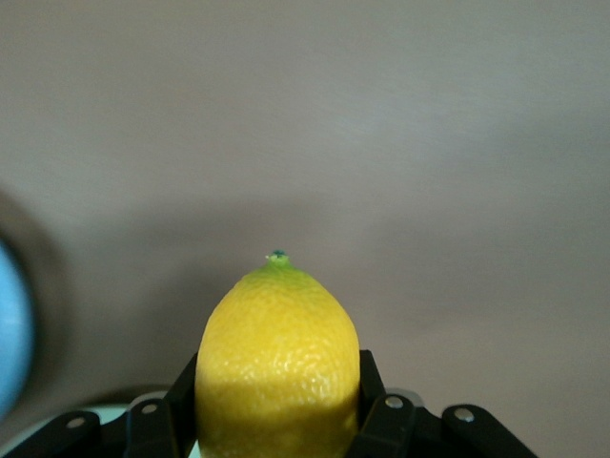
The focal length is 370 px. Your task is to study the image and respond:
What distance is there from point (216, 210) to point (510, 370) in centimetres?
25.5

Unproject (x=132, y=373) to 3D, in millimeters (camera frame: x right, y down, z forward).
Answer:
(-128, 105, 269)

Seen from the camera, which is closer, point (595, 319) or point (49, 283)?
point (49, 283)

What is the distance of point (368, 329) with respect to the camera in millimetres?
273

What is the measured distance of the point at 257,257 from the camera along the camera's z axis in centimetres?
26.0

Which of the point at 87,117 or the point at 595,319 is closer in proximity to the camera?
the point at 87,117

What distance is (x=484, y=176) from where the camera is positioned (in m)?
0.260

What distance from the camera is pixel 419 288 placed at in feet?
0.888

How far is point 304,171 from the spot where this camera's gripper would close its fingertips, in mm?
134

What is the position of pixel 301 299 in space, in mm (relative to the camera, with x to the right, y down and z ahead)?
(-2, 23, 122)

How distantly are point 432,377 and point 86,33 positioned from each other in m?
0.338

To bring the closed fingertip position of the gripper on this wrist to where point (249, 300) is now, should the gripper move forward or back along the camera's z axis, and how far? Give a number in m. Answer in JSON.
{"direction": "back", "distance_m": 0.042}

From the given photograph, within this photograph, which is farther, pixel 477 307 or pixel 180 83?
pixel 477 307

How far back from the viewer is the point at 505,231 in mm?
267

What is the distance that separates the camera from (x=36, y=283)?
25.4 centimetres

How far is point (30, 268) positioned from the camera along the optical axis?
25.2 centimetres

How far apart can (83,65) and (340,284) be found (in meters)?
0.223

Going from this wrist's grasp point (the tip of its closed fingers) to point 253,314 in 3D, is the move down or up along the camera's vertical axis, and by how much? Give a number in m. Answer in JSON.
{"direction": "up", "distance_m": 0.033}

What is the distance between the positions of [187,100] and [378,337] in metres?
0.214

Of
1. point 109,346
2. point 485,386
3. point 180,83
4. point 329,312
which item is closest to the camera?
point 329,312

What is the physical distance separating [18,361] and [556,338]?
0.390m

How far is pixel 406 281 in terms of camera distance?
26.9 centimetres

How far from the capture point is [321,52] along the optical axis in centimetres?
24.0

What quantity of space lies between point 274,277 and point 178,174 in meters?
0.151

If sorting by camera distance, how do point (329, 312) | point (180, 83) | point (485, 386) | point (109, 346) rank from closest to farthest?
point (329, 312) < point (180, 83) < point (109, 346) < point (485, 386)

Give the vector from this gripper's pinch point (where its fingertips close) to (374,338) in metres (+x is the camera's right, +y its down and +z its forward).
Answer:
(0.061, 0.021, 0.111)

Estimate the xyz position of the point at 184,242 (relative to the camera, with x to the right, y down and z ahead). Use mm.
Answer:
(-85, 9, 255)
